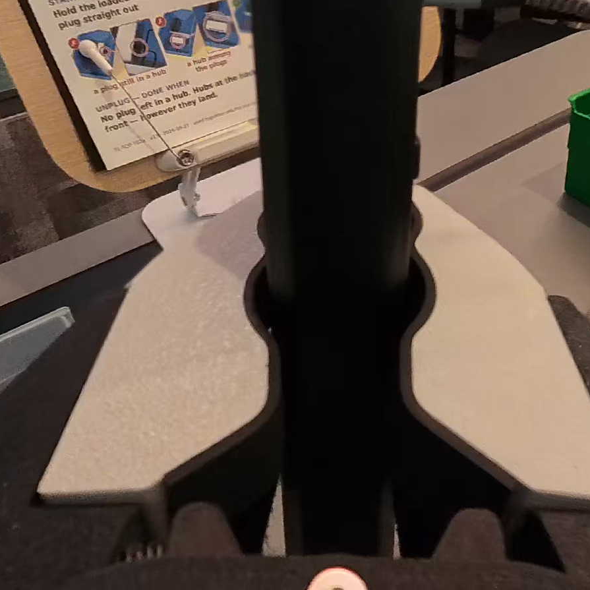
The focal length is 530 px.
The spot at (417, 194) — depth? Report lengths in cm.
11.9 cm
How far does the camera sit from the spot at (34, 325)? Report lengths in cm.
32.7 cm
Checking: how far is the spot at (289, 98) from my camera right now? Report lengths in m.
0.067 m
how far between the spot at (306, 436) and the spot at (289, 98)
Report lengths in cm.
6.0 cm
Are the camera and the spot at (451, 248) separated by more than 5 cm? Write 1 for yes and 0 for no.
1
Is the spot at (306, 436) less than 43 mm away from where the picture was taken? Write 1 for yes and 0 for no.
0
